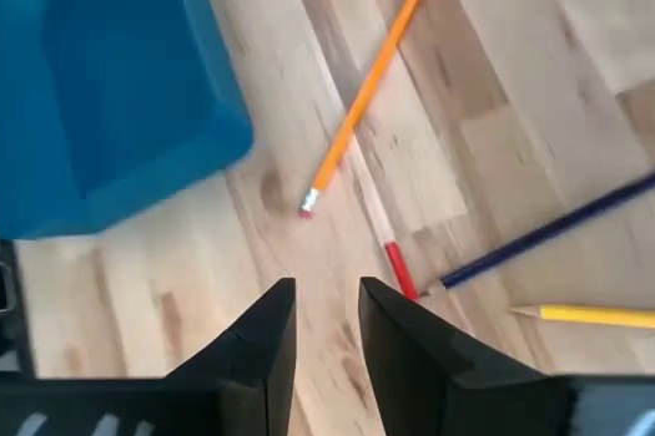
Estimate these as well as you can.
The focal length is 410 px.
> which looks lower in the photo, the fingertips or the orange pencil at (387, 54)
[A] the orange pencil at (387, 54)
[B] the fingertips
B
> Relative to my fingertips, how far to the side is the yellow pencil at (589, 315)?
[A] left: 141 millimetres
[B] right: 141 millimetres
B
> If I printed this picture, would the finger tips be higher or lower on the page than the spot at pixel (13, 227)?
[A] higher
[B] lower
B
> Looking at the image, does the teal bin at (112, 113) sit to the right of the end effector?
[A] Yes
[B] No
B
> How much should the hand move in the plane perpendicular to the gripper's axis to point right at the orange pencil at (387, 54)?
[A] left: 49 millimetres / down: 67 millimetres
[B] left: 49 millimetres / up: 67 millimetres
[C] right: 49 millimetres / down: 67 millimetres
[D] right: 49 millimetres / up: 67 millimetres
D
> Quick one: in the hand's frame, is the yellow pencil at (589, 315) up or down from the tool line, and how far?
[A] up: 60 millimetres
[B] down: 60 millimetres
B
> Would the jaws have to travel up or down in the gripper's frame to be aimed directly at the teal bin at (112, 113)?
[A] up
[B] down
A
